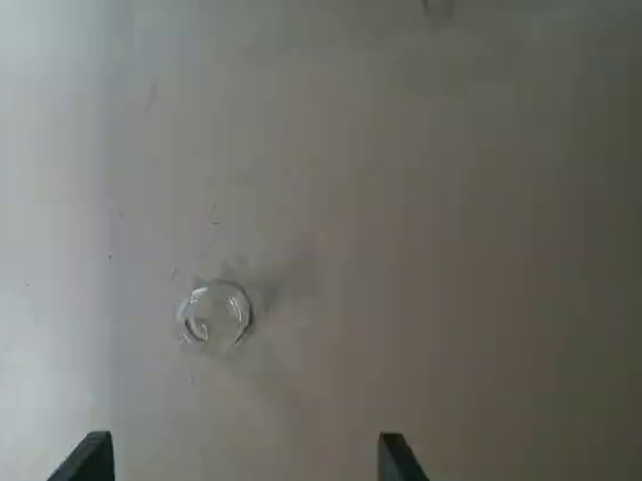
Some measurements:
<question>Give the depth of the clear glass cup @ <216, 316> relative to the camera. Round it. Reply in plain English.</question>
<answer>Along the camera's viewing axis, the clear glass cup @ <216, 316> is 58 centimeters out.</answer>
